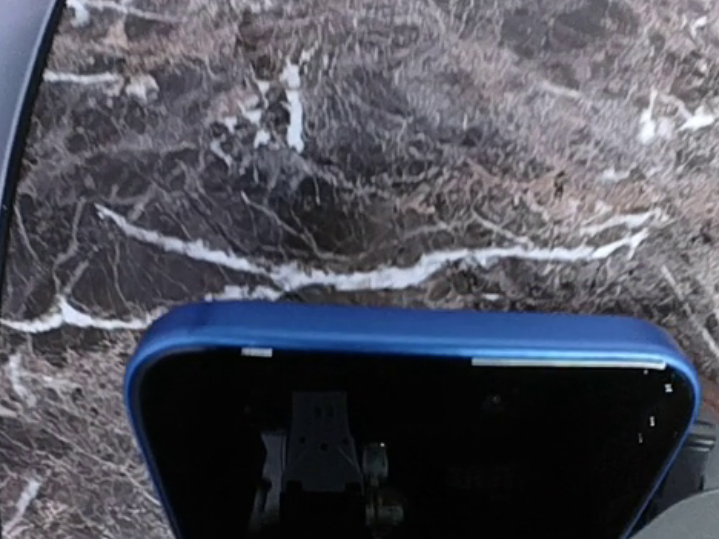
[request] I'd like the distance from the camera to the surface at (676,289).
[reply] Close to 189 mm.
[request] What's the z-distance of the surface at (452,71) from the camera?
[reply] The depth is 204 mm.
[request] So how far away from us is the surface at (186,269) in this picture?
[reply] Estimated at 202 mm.
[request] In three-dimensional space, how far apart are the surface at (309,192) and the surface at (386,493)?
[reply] Approximately 148 mm.
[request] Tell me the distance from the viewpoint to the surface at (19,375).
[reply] Approximately 202 mm.
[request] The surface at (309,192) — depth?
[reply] The depth is 202 mm.
